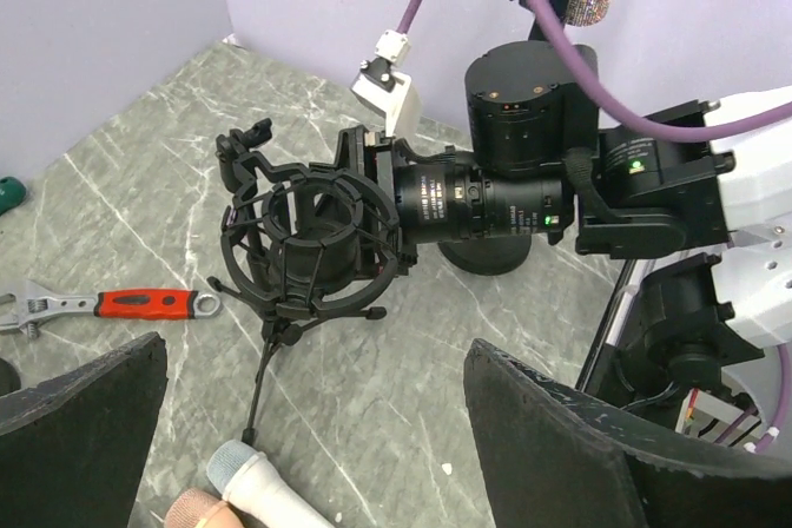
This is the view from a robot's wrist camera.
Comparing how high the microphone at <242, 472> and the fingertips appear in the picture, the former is lower.
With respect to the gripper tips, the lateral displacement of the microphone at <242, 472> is 2.8in to the left.
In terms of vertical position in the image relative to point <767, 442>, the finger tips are further up.
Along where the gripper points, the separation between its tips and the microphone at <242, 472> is 2.5in.
